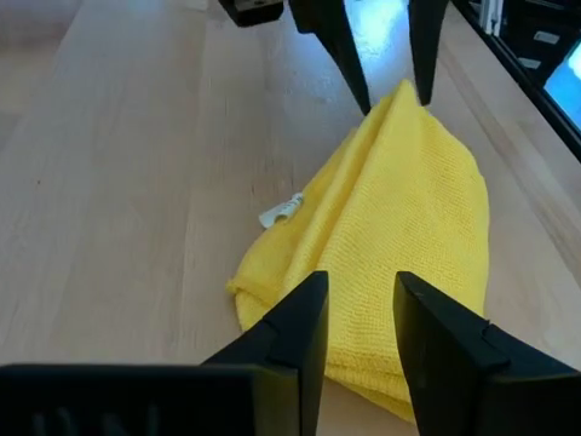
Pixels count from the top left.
**Along the camera's depth axis, how much farther is the spot at [574, 32] than the spot at [375, 233]?**
16.2in

**depth check: the spot at [226, 294] vs the spot at [237, 82], which is farther**
the spot at [237, 82]

**What's the distance from my viewpoint to the spot at [270, 321]?**
2.9in

**Does the camera see the spot at [498, 55] from a shorter distance than the spot at [223, 53]? (yes/no)**
no

**How far apart, point to point, are the spot at [237, 82] and the spot at [498, 55]?**
13.5in

